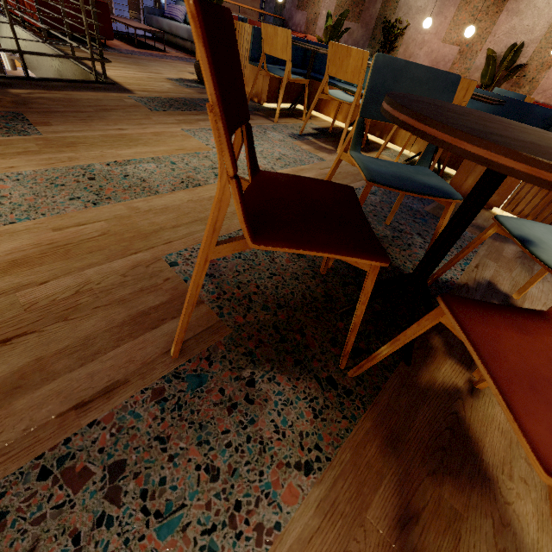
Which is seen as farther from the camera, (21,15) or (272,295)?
(21,15)

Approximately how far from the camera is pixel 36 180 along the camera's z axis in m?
1.46

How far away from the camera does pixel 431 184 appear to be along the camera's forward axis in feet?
4.15

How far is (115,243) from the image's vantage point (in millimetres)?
1226

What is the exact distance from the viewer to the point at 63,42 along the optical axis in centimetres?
431

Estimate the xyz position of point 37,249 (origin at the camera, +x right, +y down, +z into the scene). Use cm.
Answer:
(-96, -11, 111)

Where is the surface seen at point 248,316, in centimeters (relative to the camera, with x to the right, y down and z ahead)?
(-11, 16, 108)

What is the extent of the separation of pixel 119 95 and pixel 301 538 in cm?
375

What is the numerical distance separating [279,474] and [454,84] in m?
1.78

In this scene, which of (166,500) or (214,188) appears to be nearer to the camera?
(166,500)

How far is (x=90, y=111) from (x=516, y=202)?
3.79 metres

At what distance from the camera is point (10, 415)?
69cm

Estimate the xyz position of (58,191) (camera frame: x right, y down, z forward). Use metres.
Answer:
(-1.13, -0.44, 1.43)

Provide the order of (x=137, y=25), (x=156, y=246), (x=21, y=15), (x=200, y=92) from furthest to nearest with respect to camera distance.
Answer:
(x=137, y=25) > (x=21, y=15) > (x=200, y=92) > (x=156, y=246)

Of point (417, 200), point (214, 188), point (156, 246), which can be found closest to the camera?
point (156, 246)

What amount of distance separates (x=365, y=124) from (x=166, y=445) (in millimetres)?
3795

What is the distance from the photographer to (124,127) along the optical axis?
7.39ft

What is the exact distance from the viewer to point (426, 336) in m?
1.19

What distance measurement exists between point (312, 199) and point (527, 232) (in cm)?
87

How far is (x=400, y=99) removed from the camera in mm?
725

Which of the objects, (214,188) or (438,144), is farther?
(214,188)

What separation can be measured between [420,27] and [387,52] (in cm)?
85

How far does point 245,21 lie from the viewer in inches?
244
